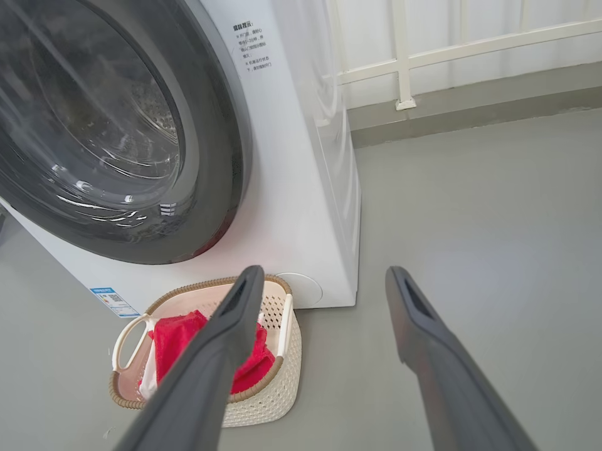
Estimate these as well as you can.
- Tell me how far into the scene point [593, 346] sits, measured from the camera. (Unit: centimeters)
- 41.2 cm
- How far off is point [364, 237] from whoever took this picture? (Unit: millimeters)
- 760 mm
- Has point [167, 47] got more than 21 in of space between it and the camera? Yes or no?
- No
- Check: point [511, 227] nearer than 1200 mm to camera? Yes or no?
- Yes
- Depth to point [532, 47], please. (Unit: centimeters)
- 107.8 cm
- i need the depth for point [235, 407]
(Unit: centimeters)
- 39.2 cm
